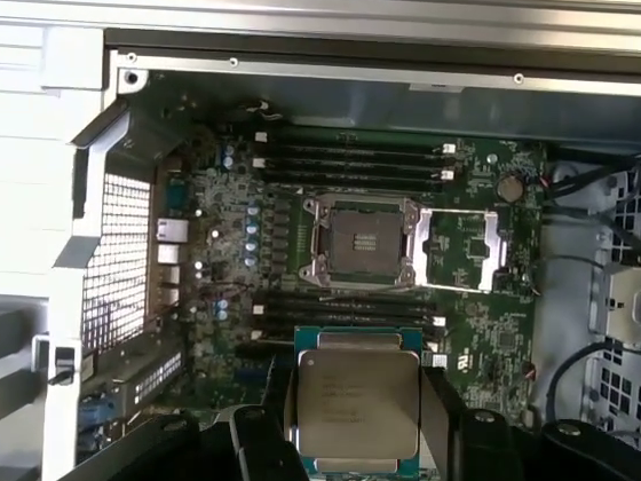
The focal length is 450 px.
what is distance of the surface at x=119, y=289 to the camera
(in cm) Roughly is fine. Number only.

29

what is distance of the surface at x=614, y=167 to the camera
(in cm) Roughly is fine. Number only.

38

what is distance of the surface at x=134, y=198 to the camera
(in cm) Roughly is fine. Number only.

31

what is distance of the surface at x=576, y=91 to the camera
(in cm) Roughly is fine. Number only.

22

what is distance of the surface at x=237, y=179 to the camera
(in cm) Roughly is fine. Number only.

37

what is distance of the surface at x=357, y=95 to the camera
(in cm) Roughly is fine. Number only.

28

